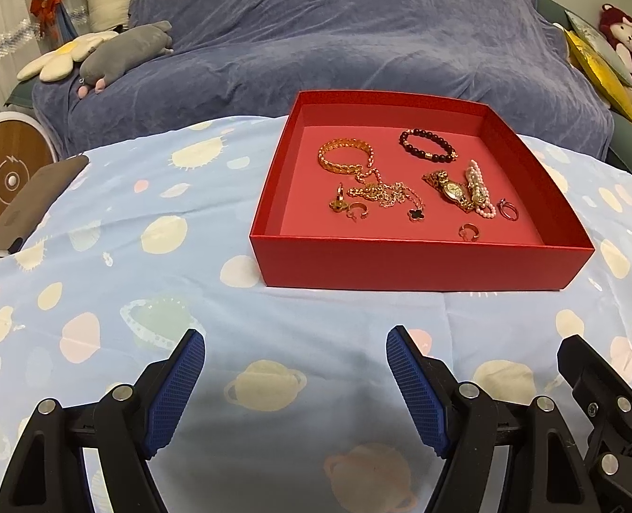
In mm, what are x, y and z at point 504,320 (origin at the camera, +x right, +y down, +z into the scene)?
(129, 43, 166)

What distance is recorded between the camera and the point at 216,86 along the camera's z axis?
0.682 metres

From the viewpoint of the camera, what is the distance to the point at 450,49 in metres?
0.716

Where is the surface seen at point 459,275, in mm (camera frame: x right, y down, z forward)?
(90, 12, 168)

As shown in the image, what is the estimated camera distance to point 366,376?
15.1 cm

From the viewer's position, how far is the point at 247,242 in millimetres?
219

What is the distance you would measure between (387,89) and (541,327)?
70.8cm

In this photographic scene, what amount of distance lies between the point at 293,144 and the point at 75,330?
0.262m

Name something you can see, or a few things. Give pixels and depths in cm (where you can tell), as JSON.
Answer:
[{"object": "gold watch", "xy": [453, 189], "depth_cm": 23.8}, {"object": "dark bead bracelet", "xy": [427, 146]}, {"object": "red box", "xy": [418, 267], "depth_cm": 16.4}, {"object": "black clover", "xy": [416, 215], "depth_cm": 22.7}, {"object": "gold chain bracelet", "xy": [345, 155]}, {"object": "phone", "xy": [36, 206]}]

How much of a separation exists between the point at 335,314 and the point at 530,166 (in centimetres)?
23.3

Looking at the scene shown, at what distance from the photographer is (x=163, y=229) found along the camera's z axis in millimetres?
232

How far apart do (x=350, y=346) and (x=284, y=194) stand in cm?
13.4

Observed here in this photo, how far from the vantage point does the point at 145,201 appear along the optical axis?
26.0cm

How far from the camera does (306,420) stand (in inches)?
5.38

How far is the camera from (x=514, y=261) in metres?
0.152

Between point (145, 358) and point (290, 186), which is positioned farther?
point (290, 186)

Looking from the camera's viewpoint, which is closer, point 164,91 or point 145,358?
point 145,358

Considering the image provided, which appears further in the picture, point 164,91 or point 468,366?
point 164,91
